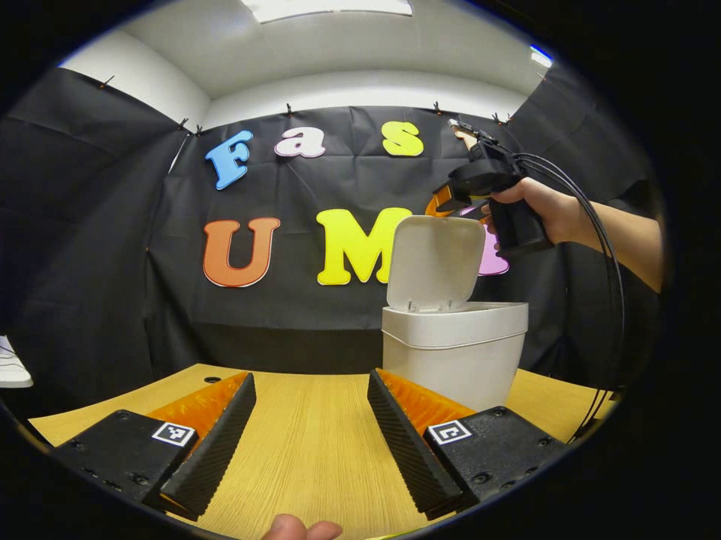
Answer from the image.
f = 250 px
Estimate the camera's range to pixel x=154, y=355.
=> About 57.5 cm
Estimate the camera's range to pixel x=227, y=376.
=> About 58.8 cm
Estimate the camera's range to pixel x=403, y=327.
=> About 30.2 cm
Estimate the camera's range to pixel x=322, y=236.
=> About 81.3 cm
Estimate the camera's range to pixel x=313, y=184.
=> About 84.2 cm
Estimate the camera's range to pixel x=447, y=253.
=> About 42.4 cm
